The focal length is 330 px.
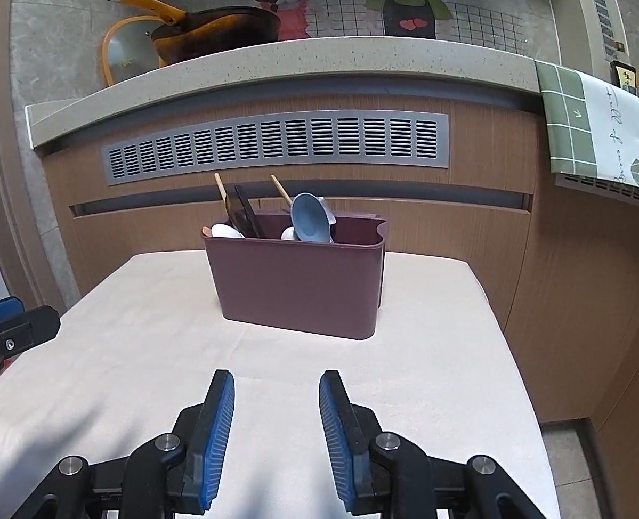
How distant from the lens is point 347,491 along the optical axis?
0.062 metres

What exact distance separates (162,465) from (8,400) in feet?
1.162

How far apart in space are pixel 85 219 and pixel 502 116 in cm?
78.7

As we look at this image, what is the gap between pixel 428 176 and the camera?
0.454 meters

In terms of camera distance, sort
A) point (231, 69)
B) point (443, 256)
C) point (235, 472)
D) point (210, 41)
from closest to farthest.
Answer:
point (235, 472)
point (231, 69)
point (443, 256)
point (210, 41)

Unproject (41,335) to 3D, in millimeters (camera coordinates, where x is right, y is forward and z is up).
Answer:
(-139, 118, -35)

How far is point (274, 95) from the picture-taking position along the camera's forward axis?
0.436m

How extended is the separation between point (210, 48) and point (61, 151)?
0.386 metres

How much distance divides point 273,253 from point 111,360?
21.4 cm

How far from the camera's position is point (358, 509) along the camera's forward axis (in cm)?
5.8

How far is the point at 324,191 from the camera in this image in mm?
494

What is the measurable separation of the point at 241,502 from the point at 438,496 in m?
0.168

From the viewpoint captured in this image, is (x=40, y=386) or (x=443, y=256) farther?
(x=443, y=256)

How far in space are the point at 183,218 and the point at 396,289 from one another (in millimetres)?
373

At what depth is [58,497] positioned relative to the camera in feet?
0.130

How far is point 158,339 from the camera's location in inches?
12.94

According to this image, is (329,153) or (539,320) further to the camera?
(539,320)

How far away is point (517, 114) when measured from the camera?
0.390 meters

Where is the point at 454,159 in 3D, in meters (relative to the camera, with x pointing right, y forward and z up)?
(0.199, 0.437, 0.148)

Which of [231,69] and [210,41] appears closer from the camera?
[231,69]

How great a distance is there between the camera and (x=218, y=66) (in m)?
0.400

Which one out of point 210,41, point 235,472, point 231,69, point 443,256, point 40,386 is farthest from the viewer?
point 210,41

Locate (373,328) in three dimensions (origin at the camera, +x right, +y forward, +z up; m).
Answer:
(0.056, 0.327, -0.069)
